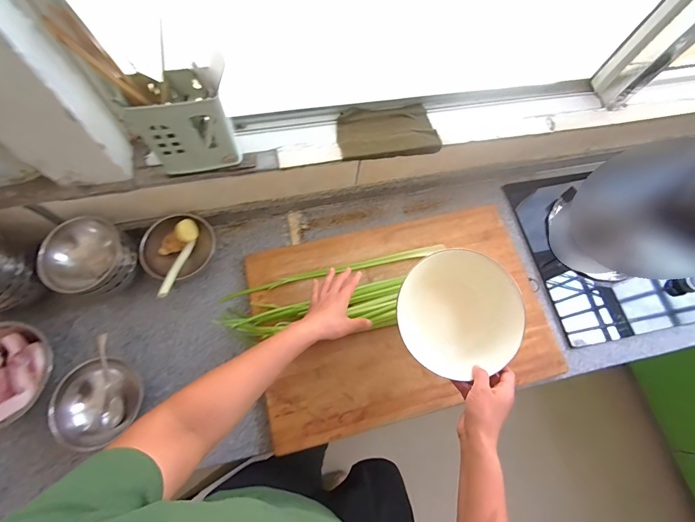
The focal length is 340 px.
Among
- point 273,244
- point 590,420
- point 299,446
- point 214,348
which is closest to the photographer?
point 299,446

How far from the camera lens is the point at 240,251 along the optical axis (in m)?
0.752

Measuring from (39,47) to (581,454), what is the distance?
7.379 ft

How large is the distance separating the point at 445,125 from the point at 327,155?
265 millimetres

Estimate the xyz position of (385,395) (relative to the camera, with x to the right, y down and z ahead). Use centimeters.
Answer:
(7.3, 25.8, 64.4)

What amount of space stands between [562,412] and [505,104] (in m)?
1.623

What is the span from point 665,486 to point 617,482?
0.161 metres

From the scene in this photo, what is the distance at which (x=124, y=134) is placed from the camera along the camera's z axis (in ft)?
2.057

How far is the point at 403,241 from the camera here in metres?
0.760

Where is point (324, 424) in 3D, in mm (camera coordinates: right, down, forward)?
(-42, 301, 616)

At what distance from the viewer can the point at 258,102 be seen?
660 mm

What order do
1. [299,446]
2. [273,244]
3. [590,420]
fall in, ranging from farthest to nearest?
[590,420], [273,244], [299,446]

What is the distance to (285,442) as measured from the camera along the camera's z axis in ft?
1.977

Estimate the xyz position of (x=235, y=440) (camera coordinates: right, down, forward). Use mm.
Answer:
(-211, 338, 632)

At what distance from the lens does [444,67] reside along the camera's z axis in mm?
775

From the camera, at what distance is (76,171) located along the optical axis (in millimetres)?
602

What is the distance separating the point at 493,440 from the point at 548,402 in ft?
5.299

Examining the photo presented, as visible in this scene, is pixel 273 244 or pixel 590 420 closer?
pixel 273 244

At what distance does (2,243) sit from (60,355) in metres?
0.232

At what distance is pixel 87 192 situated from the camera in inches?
24.19

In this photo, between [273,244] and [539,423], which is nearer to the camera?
[273,244]

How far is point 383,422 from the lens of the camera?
2.080 ft

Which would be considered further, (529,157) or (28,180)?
(529,157)
